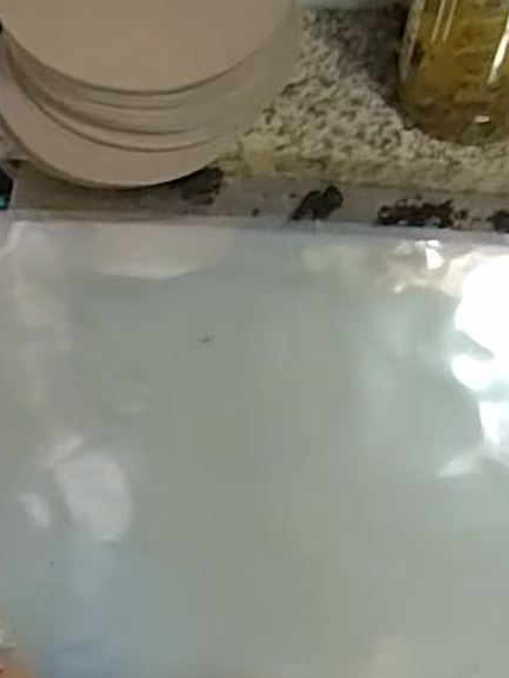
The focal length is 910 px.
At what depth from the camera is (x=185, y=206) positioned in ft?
1.787

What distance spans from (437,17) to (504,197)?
123 millimetres

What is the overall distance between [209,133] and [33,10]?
108 millimetres

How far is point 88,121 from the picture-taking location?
480 millimetres

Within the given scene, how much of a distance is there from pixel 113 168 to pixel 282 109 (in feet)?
0.387

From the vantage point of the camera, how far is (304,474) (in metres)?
0.448

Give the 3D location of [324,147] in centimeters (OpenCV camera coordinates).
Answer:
(4.3, -11.6, 54.0)

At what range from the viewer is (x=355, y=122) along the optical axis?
550 millimetres

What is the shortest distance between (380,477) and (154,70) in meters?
0.231

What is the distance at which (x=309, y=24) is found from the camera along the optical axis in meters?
0.590

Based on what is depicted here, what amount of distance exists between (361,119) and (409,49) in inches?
2.05

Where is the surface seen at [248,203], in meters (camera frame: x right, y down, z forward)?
(-0.003, -0.082, 0.544)

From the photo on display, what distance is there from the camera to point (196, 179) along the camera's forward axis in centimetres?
53.9

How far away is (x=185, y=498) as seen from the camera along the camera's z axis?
444 mm

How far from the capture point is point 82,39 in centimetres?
44.9

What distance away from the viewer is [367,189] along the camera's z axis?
55.6 cm

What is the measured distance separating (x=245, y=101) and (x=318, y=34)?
0.137 m

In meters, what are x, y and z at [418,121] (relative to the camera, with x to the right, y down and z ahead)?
(0.101, -0.135, 0.548)
